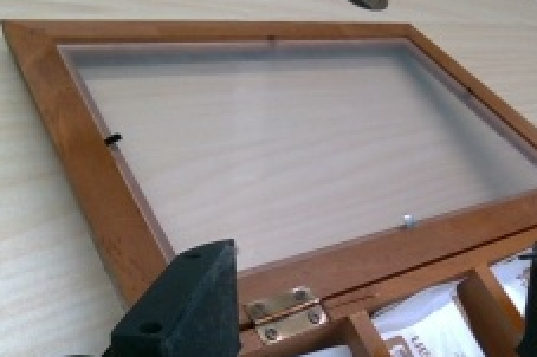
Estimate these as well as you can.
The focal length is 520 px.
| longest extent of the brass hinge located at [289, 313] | 0.02m |
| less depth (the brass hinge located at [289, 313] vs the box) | The brass hinge |
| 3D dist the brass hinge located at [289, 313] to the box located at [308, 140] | 0.15m |
